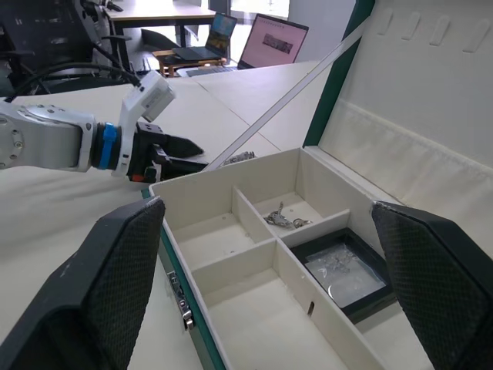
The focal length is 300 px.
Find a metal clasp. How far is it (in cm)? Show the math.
Position in the image: (186, 311)
Edges: (172, 271), (191, 329)
Apparent size = sqrt((191 - 172)^2 + (329 - 271)^2) = 61 px
Physical size: about 3.7 cm
Distance = focal length * physical size / apparent size = 300 * 3.7 / 61 = 18.2 cm
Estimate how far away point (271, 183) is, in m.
0.322
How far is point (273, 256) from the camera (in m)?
0.250
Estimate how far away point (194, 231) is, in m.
0.294
